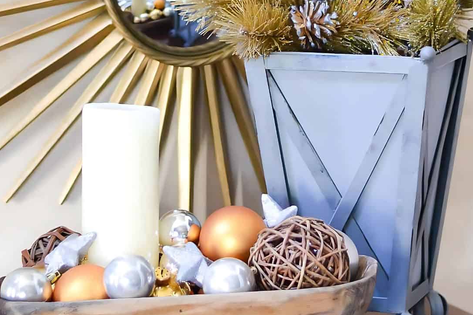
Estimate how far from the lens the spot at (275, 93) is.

roughly 42.5 inches

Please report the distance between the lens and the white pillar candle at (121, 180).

roughly 38.6 inches

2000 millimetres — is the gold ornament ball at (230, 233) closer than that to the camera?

yes

